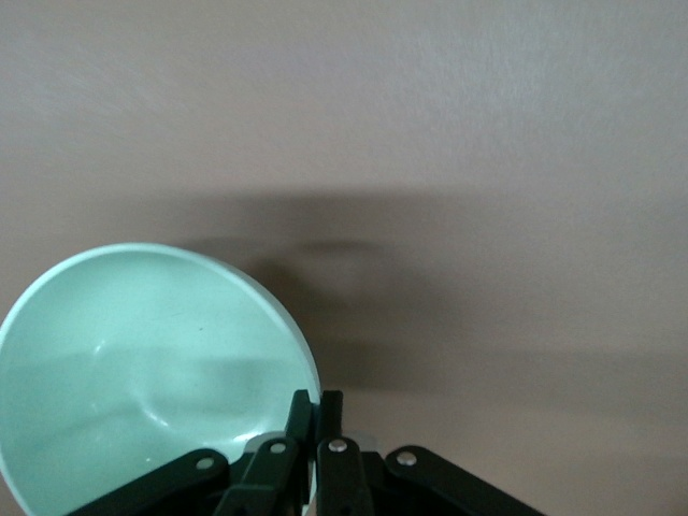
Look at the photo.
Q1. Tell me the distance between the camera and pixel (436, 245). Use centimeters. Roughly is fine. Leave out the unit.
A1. 20

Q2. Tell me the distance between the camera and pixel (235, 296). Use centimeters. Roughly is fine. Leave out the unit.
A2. 18

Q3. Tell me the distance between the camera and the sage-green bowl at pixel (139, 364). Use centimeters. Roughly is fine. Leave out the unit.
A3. 19

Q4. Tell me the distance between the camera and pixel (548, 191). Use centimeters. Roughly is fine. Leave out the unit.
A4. 19

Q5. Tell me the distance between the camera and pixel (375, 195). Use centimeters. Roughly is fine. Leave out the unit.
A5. 20

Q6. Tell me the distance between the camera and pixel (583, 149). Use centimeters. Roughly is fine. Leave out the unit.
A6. 18

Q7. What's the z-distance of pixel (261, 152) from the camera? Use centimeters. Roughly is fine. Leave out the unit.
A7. 20

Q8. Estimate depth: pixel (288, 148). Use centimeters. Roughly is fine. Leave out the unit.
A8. 20

